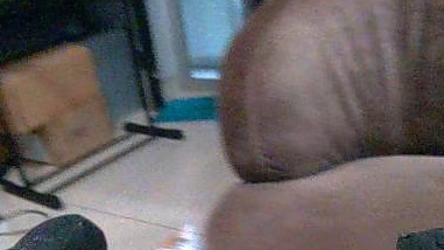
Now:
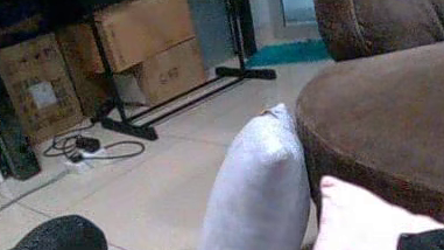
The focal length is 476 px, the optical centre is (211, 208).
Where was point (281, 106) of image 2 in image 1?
[190, 231]
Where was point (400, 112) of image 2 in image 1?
out of view
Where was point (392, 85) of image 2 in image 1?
[295, 246]
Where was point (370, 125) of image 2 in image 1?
out of view
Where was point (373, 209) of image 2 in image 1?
out of view
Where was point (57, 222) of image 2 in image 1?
on the gripper
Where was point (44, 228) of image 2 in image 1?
on the gripper
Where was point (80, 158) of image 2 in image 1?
out of view
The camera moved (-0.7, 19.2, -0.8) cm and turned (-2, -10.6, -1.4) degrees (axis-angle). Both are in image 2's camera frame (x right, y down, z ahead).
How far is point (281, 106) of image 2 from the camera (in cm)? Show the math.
Match in image 1: (190, 231)
Lens distortion: small
Corrected for the turn = (190, 231) rotated by (2, 10.6, 1.4) degrees = (278, 215)
Shift in y = 215 − 106 = 109 px
Pixels from centre = 215 − 208 = 7 px
Depth = (focal length × move down − pixels from centre × move ahead) / shift = (476 × 19.2 − 7 × (-0.8)) / 109 = (9139.2 − (-5.6)) / 109 = 9144.8 / 109 = 83.9 cm
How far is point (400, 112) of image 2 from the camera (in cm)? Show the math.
Match in image 1: out of view, so can't triangulate
Depth by eye ≈ 56.3 cm
